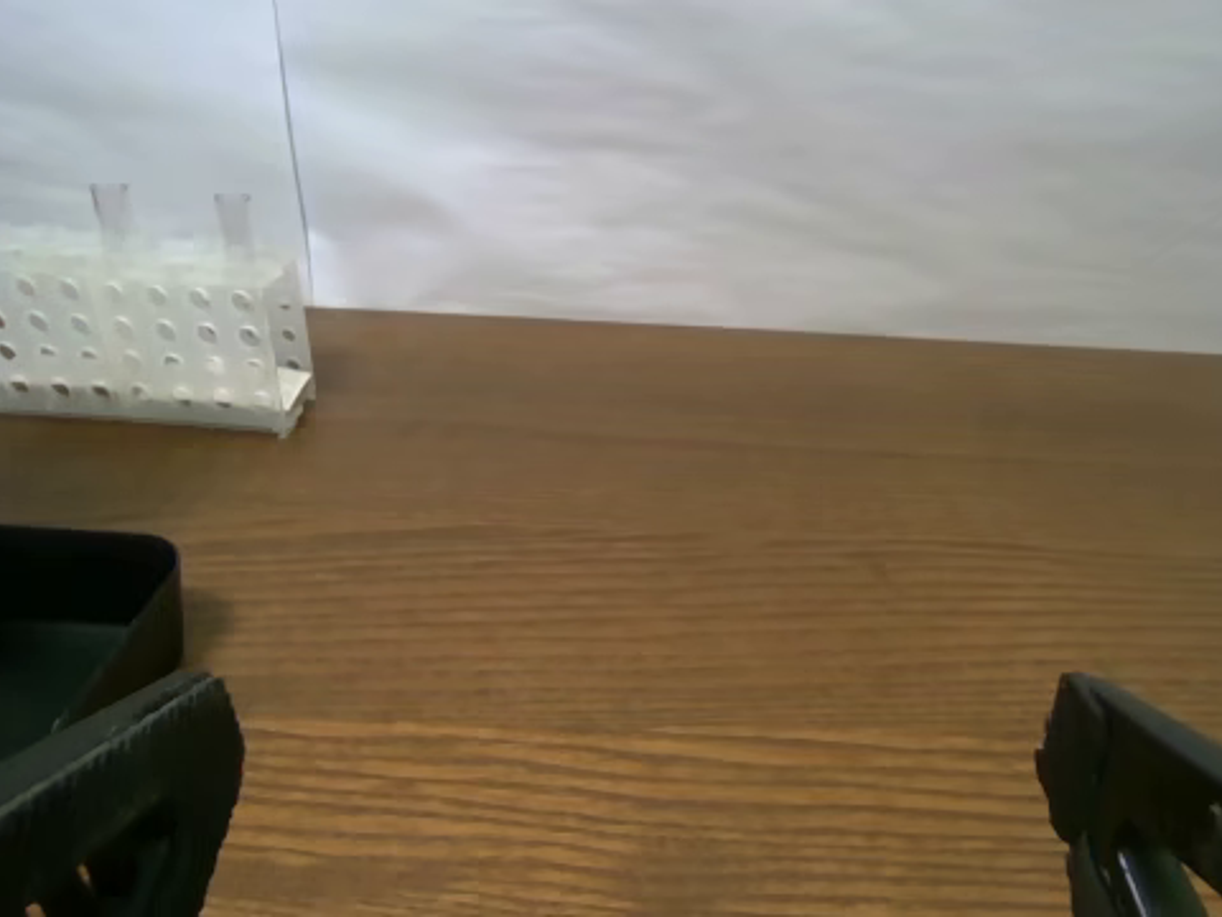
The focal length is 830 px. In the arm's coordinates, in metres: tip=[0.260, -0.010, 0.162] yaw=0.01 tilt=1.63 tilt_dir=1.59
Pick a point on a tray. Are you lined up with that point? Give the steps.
Tray: at (3, 612)
Spot straight below the gripper: below the image
Error right in the image ≈ -0.257 m
Error up in the image ≈ 0.167 m
Image right, in the arm's axes = (cos(yaw), sin(yaw)) = (cos(0.01), sin(0.01)) = (1.000, 0.010)
Image up, in the arm's axes = (-sin(yaw), cos(yaw)) = (-0.010, 1.000)
Move = error right * image right + error up * image up = -0.257 * (1.000, 0.010) + 0.167 * (-0.010, 1.000) = (-0.259, 0.164) m
Target = tip + move = (0.260, -0.010) + (-0.259, 0.164) = (0.001, 0.154) m
Distance to move = sqrt((-0.259)^2 + 0.164^2) = 0.307 m
Lined up (within 0.02 m)? 0.307 >= 0.02, so no
